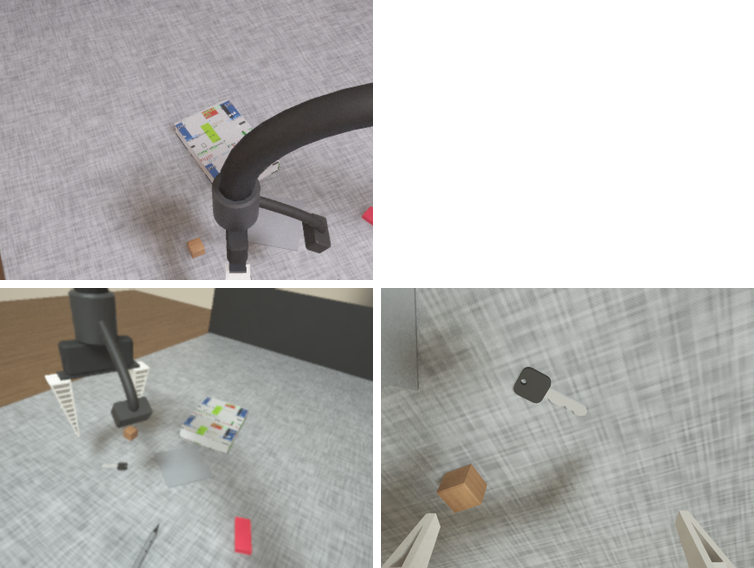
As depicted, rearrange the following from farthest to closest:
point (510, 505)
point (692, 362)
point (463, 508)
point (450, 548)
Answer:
point (450, 548)
point (510, 505)
point (463, 508)
point (692, 362)

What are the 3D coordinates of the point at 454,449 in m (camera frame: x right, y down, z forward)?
(-0.080, 0.015, 0.214)

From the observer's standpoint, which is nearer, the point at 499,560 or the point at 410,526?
the point at 410,526

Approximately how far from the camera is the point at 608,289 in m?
0.16

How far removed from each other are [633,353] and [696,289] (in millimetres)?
46

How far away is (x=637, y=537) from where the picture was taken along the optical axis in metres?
0.27

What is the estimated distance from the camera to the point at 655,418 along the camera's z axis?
0.670 ft

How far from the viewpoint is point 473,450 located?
0.707 feet

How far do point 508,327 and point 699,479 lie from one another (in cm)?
17.9

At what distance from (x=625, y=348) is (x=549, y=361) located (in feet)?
0.15

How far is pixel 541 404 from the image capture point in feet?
0.64

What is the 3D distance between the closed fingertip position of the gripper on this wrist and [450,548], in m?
0.20

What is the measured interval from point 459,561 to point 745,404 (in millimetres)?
274

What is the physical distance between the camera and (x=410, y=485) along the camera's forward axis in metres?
0.23

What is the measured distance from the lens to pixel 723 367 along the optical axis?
186mm

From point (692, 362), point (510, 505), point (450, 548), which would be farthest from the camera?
point (450, 548)

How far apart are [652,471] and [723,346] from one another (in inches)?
3.95

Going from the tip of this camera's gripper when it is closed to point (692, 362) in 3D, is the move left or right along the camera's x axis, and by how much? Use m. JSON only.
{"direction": "right", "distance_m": 0.080}

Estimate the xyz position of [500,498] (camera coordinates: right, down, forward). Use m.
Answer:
(-0.053, 0.056, 0.241)

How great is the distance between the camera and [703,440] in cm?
21.5

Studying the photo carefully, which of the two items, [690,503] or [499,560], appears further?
[499,560]

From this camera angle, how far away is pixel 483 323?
16.8 centimetres

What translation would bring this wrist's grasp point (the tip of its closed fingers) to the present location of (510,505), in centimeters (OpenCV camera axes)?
(-4.3, 2.7, 12.4)

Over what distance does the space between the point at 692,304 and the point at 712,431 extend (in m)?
0.09

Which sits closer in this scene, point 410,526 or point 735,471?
point 735,471

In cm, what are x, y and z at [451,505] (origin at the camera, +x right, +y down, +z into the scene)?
(-8.2, 5.5, 21.3)
